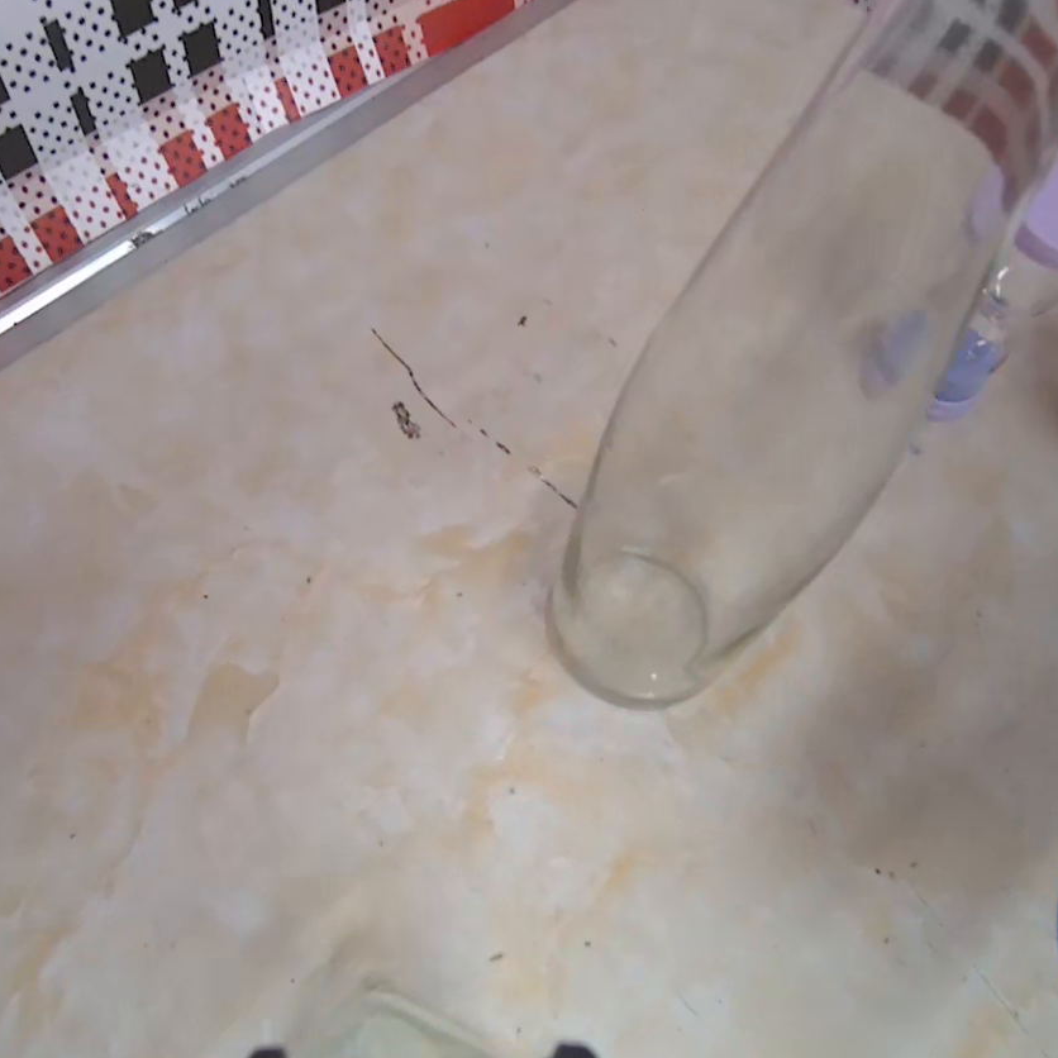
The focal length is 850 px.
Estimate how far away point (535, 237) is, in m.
0.437
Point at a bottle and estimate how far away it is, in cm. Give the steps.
Pixel: (895, 262)
Endpoints: (753, 187), (967, 314)
Apparent span = √((967 − 753)² + (314 − 187)²) = 249 px
Physical span ≈ 5.0 cm
Depth = focal length × physical span ÷ apparent span = 850 × 5.0 ÷ 249 = 17.1 cm
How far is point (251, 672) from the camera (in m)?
0.354
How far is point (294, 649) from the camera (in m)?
0.358
